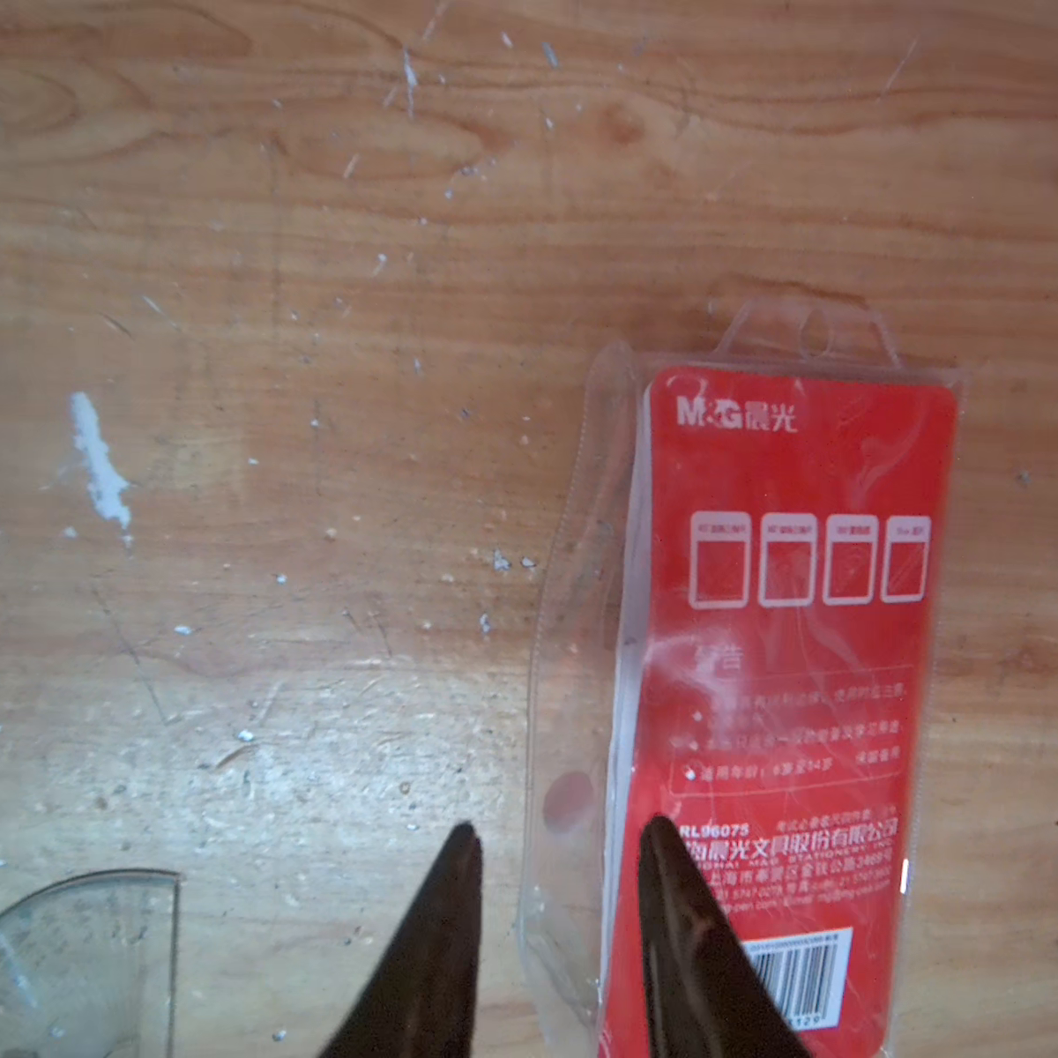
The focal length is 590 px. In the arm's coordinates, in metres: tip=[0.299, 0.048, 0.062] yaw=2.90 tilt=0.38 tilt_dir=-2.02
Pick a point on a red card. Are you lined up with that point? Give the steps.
Red card: at (797, 487)
Where the gripper would land: (551, 715)
Error right in the image ≈ 0.052 m
Error up in the image ≈ 0.053 m
Image right, in the arm's axes = (cos(yaw), sin(yaw)) = (cos(2.90), sin(2.90)) = (-0.971, 0.239)
Image up, in the arm's axes = (-sin(yaw), cos(yaw)) = (-0.239, -0.971)
Move = error right × image right + error up × image up = 0.052 × (-0.971, 0.239) + 0.053 × (-0.239, -0.971) = (-0.063, -0.039) m
Goal = tip + move = (0.299, 0.048) + (-0.063, -0.039) = (0.236, 0.009) m
Length of the move = √((-0.063)² + (-0.039)²) = 0.074 m
Lined up (within 0.02 m)? 0.074 ≥ 0.02, so no
